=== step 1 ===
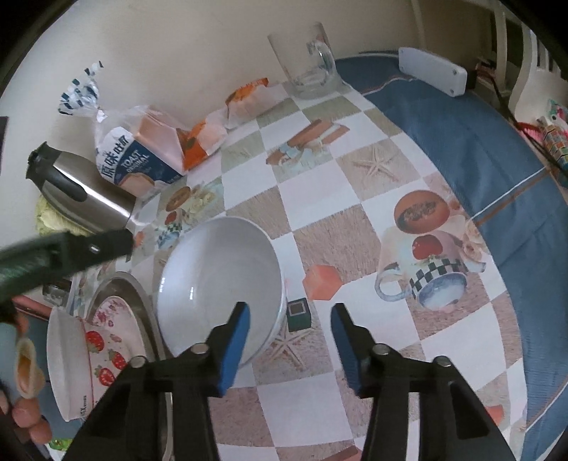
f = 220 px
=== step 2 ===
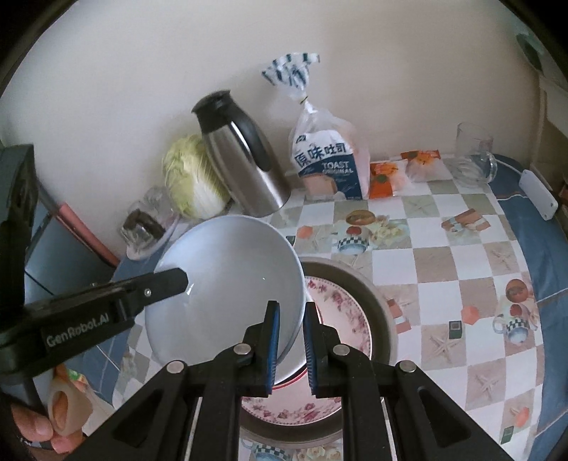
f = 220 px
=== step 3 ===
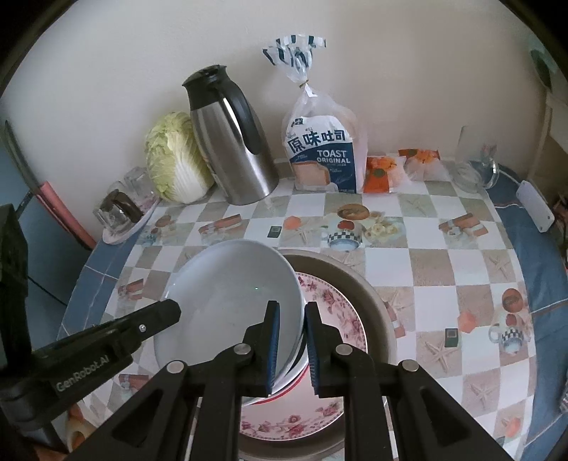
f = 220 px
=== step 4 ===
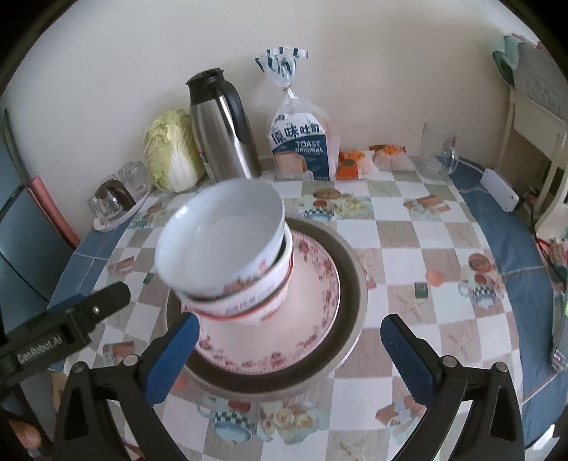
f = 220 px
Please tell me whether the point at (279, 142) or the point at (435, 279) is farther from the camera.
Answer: The point at (279, 142)
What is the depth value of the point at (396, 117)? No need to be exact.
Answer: 42 centimetres
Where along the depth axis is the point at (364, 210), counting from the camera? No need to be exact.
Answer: 36 centimetres
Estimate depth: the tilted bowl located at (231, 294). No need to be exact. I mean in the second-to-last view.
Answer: 16 centimetres
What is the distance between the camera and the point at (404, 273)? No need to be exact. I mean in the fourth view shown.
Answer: 27 centimetres
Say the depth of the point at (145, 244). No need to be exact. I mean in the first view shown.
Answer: 29 centimetres
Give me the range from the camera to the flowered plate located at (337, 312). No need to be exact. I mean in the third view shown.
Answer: 22 centimetres
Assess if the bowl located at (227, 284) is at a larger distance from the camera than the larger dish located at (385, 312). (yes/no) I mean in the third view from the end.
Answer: No
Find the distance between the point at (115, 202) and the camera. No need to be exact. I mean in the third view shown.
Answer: 44 centimetres
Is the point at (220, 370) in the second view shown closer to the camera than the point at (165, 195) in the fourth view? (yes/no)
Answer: Yes
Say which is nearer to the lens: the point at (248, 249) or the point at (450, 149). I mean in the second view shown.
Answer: The point at (248, 249)
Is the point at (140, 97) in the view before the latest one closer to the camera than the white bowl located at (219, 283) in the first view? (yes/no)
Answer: No
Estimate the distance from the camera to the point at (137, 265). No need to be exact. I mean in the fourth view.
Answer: 37 centimetres
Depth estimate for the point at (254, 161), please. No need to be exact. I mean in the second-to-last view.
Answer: 37 centimetres
